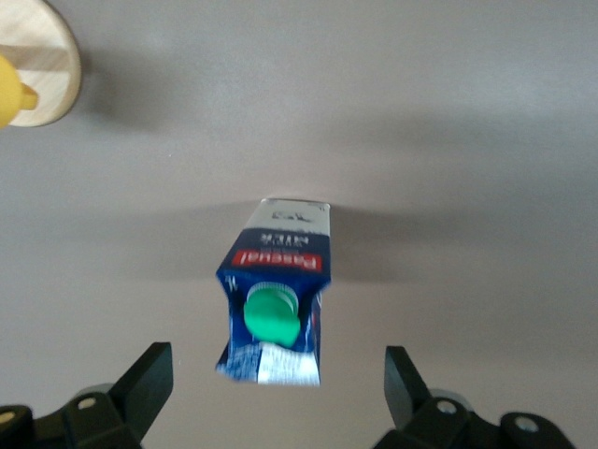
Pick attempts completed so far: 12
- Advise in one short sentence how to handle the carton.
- Grip it gently by its sides so that it isn't crushed.
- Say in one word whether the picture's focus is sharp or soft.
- Soft
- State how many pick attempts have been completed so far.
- 12 pick attempts
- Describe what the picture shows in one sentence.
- A blue and white milk carton with a green cap sits on a plain grey surface between two black gripper fingers, with part of a yellow object on a round wooden piece at the top left.
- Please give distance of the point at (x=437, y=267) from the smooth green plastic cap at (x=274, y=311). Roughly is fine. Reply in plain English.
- I get 0.27 meters.
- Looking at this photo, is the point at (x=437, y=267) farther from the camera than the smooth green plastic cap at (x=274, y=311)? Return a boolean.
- true
